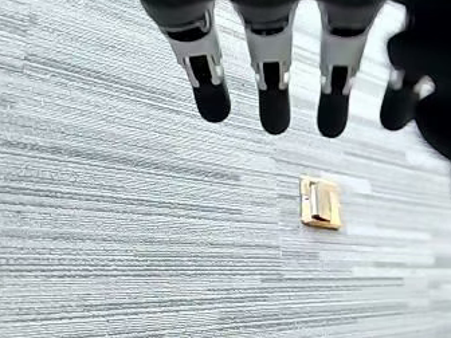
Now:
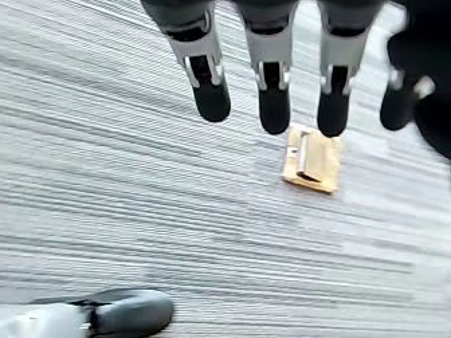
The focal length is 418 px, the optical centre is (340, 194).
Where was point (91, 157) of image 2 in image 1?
[163, 227]
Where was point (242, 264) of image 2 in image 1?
[285, 298]
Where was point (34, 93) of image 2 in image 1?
[112, 180]
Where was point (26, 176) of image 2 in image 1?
[117, 251]
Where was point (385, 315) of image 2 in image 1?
[392, 322]
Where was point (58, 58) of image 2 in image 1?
[125, 147]
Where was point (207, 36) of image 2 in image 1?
on the gripper
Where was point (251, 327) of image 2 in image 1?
out of view
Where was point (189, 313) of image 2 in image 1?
out of view
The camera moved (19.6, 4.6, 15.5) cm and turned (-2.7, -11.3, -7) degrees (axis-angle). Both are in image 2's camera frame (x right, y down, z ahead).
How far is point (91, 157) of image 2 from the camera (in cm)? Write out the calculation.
Same point in image 1: (163, 227)
Lens distortion: small
With the camera's turn undone = (163, 227) rotated by (2.7, 11.3, 7) degrees = (253, 190)
Parallax in x = 253 - 91 = 162 px
Pixels from centre = 253 - 340 = -87 px
Depth = (focal length * move right - pixels from centre * move ahead) / parallax = (418 * 19.6 - (-87) * 15.5) / 162 = (8192.8 - (-1348.5)) / 162 = 9541.3 / 162 = 58.9 cm
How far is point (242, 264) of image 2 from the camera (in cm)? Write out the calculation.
Same point in image 1: (285, 298)
Lens distortion: small
With the camera's turn undone = (285, 298) rotated by (2.7, 11.3, 7) degrees = (357, 274)
Parallax in x = 357 - 242 = 115 px
Pixels from centre = 357 - 340 = 17 px
Depth = (focal length * move right - pixels from centre * move ahead) / parallax = (418 * 19.6 - 17 * 15.5) / 115 = (8192.8 - 263.5) / 115 = 7929.3 / 115 = 69.0 cm
